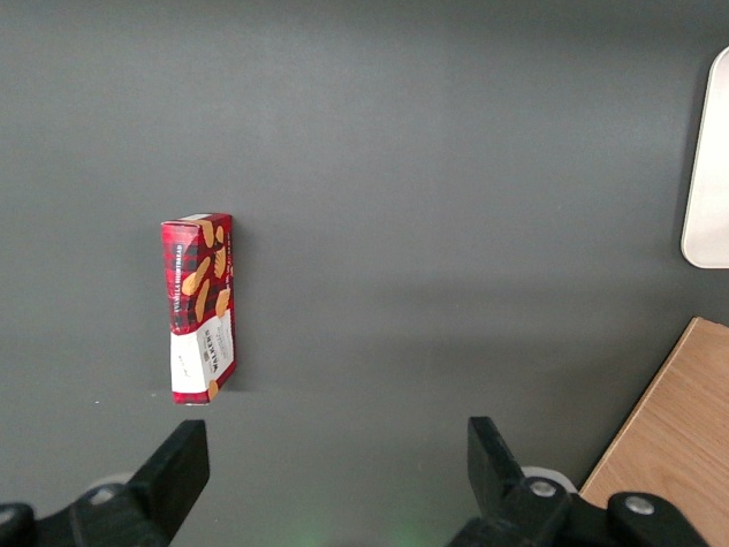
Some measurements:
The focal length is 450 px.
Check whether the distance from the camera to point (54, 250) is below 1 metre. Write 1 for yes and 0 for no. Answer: 1
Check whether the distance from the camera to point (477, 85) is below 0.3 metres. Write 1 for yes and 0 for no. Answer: 0
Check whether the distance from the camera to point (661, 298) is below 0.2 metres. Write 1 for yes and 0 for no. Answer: 0
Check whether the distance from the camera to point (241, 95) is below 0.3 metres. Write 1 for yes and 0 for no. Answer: 0
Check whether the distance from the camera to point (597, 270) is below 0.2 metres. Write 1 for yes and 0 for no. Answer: 0
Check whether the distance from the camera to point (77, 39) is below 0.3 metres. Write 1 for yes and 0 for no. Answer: 0
